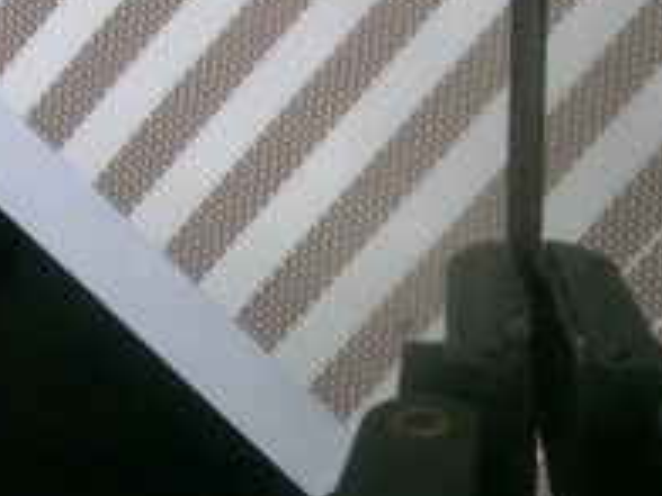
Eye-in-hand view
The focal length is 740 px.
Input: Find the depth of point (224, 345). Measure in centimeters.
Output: 17.1 cm, roughly.
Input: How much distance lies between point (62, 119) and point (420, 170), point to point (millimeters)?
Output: Roughly 83 mm in a straight line.
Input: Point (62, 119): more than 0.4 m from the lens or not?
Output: no
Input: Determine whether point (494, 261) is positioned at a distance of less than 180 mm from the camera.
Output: yes
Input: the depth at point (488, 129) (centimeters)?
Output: Close to 15.6 cm.
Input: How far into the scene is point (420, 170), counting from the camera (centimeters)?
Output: Its depth is about 16.0 cm.
